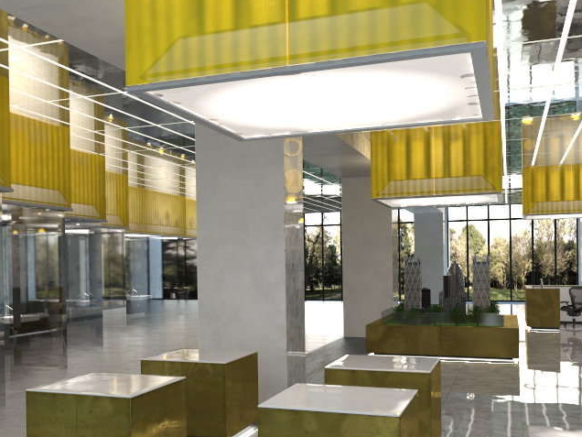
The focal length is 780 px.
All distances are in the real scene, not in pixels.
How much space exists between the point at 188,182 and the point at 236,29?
25.6 m

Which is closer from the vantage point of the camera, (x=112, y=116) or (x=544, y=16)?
(x=544, y=16)

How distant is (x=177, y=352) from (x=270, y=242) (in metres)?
2.86

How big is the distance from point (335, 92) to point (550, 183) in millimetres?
24439

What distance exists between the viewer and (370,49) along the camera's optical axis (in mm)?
6727

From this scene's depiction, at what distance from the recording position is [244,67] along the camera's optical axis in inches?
275

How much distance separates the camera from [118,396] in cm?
777

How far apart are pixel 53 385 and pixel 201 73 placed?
3876 mm

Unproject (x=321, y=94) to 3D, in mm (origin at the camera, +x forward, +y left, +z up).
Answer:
(8022, -275, 1206)

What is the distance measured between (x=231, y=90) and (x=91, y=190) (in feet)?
52.9

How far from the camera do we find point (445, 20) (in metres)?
6.60

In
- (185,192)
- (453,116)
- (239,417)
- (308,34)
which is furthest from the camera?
(185,192)

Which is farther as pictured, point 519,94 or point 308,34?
point 519,94

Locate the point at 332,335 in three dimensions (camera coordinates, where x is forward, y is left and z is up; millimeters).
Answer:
(27531, -1358, -4038)

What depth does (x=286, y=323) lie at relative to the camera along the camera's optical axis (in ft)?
44.8

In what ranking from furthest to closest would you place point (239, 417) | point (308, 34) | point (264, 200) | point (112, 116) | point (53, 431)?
point (112, 116) > point (264, 200) > point (239, 417) > point (53, 431) > point (308, 34)

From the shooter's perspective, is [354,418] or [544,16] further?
[544,16]

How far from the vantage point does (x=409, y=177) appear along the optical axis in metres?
21.1

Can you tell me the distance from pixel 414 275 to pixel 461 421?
10.9 m

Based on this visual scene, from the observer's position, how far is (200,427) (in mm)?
10671

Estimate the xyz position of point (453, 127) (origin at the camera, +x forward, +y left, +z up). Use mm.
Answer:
(20947, -3906, 2212)

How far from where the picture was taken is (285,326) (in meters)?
13.6

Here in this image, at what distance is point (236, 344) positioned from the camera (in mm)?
13811
